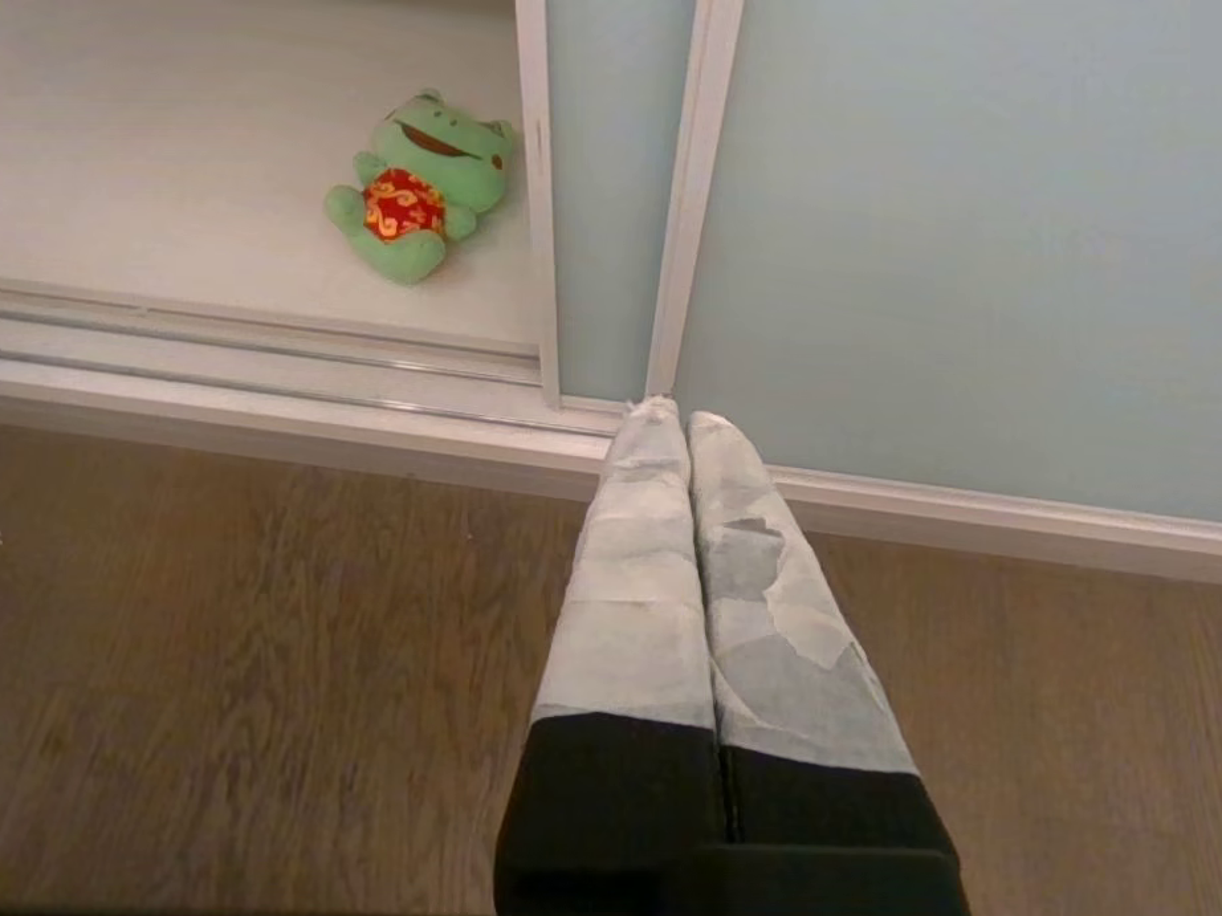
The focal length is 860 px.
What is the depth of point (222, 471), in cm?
76.8
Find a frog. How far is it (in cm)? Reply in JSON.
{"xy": [434, 163], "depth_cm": 73.2}
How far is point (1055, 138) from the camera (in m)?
0.398
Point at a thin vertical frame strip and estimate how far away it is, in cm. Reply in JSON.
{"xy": [681, 269], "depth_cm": 49.5}
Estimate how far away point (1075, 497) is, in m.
0.675
